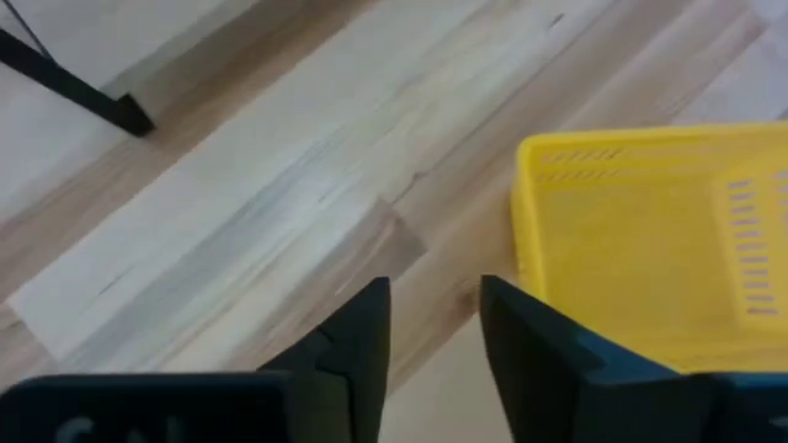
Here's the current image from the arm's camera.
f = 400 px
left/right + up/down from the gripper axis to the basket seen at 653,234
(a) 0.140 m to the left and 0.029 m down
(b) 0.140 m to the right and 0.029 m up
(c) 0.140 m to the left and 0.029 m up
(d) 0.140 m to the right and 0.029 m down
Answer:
(d)
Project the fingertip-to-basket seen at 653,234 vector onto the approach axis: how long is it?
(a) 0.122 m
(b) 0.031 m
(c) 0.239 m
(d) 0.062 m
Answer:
(a)
